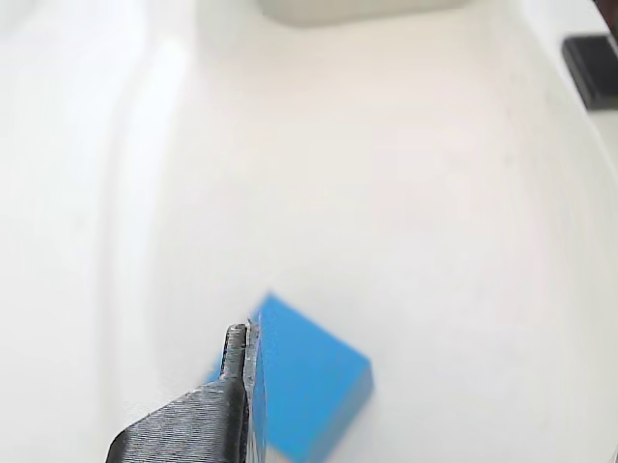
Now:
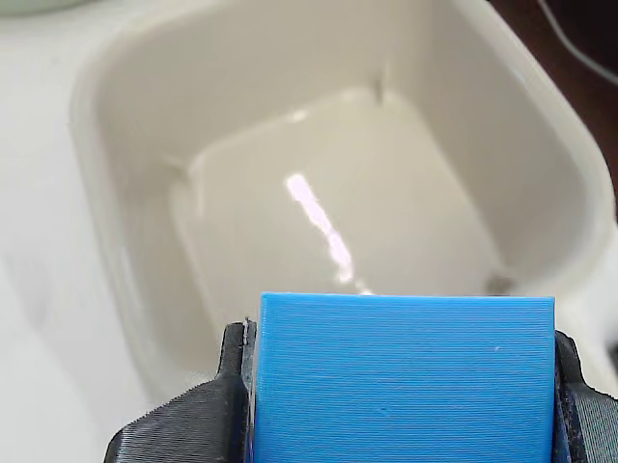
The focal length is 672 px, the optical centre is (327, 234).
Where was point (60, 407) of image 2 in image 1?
[144, 16]
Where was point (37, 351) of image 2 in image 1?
out of view
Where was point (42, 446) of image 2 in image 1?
[117, 38]
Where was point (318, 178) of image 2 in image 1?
out of view
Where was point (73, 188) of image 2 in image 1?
out of view
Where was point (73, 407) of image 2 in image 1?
[154, 17]
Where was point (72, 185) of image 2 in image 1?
out of view
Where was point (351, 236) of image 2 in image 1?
out of view
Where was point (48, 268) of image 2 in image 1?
out of view
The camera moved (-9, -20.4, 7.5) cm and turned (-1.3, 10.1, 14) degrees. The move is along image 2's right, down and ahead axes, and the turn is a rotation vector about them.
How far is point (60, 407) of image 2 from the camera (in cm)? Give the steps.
Match in image 1: (144, 16)
Lens distortion: too large to triangulate
Estimated depth: about 30.6 cm
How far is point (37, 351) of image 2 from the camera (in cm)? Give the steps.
Match in image 1: out of view, so can't triangulate
Estimated depth: about 31.9 cm
